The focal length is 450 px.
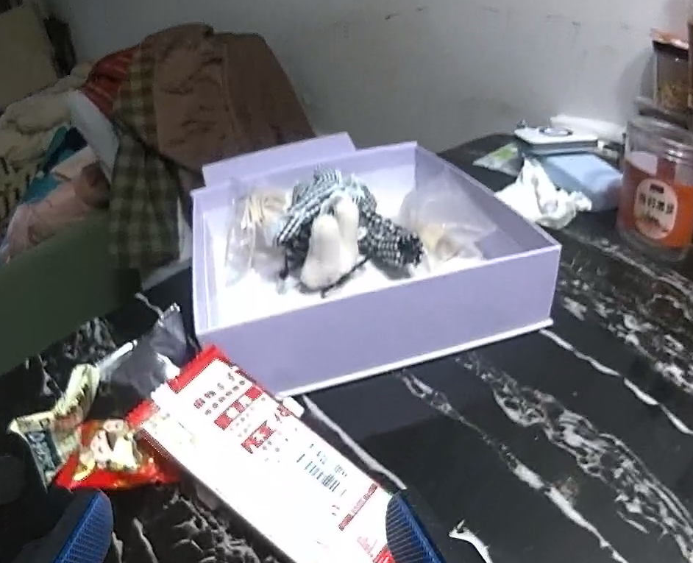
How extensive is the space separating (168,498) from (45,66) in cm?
312.8

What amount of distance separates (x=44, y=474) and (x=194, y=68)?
81.6cm

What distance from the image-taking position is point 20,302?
868 mm

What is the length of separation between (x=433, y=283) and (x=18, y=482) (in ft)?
0.71

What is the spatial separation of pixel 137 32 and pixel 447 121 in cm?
141.9

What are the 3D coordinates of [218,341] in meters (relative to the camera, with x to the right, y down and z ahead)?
(-0.065, 0.030, 0.225)

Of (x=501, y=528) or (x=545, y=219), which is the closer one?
(x=501, y=528)

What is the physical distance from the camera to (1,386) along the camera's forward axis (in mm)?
294

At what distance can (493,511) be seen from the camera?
18.4 centimetres

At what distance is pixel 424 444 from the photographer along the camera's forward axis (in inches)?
8.71

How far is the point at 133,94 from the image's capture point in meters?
0.74

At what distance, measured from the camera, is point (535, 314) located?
0.920ft

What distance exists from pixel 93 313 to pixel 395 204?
0.88 meters

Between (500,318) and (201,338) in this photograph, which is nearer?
(201,338)

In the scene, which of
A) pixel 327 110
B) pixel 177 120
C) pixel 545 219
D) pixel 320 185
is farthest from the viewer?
pixel 327 110

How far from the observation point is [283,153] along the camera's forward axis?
0.64 metres

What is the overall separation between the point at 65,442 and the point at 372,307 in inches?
7.66

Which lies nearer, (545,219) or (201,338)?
(201,338)

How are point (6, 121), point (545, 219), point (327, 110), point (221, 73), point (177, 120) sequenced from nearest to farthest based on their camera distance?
point (545, 219), point (177, 120), point (221, 73), point (327, 110), point (6, 121)

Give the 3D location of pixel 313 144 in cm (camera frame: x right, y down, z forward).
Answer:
(-4.1, -20.3, 65.1)

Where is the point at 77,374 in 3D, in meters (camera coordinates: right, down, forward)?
(-0.161, 0.052, 0.234)

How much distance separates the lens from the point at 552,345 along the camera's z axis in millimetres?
273

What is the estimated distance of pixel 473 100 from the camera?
0.70 metres
